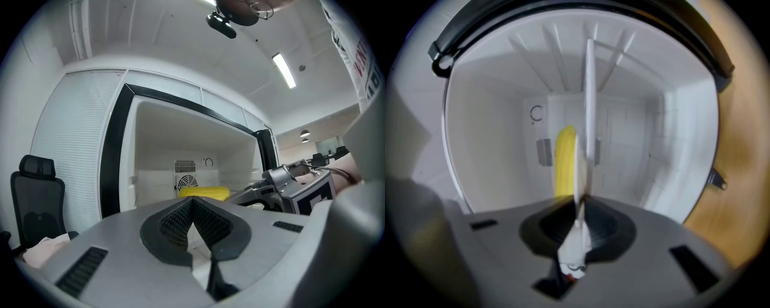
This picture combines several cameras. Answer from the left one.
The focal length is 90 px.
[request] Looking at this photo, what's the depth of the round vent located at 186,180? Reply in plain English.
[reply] Measured from the camera, the round vent located at 186,180 is 320 mm away.
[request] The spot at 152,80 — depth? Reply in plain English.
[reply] The distance from the camera to the spot at 152,80 is 910 mm.
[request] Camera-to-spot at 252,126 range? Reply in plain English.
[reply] Looking through the camera, the spot at 252,126 is about 1759 mm away.
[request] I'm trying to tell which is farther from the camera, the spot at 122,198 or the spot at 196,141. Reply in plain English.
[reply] From the camera's viewpoint, the farther of the spot at 122,198 and the spot at 196,141 is the spot at 196,141.
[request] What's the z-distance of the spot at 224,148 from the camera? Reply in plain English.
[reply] The distance between the lens and the spot at 224,148 is 355 mm.
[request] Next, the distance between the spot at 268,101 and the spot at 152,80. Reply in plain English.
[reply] The estimated distance from the spot at 152,80 to the spot at 268,101 is 3195 mm.
